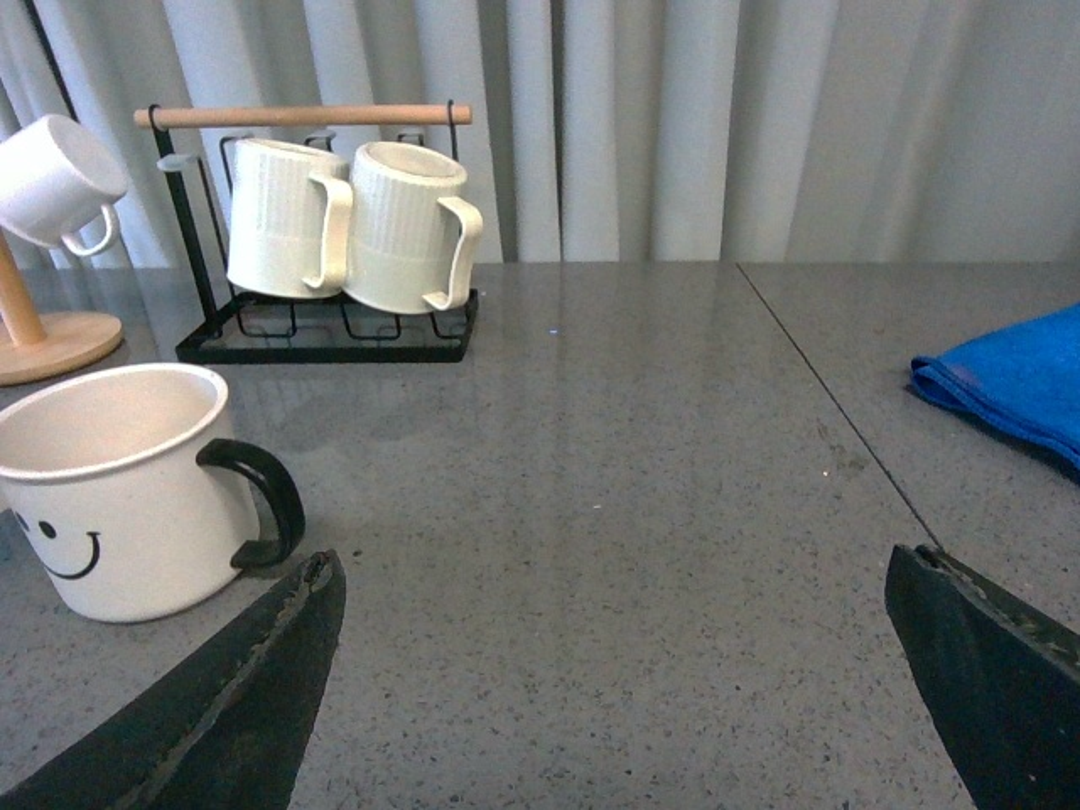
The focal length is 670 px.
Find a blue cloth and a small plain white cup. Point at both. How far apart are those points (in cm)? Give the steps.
Blue cloth: at (1015, 378), depth ≈ 43.0 cm
Small plain white cup: at (414, 240), depth ≈ 44.5 cm
Difference in the image plane ≈ 40.1 cm
Depth difference = 44.5 - 43.0 = 1.5 cm
Straight-line distance = √(difference in the image plane² + depth difference²) = √(40.1² + 1.5²) = 40.1 cm
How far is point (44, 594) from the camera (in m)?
0.308
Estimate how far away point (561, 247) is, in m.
0.739
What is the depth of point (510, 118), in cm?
68.2
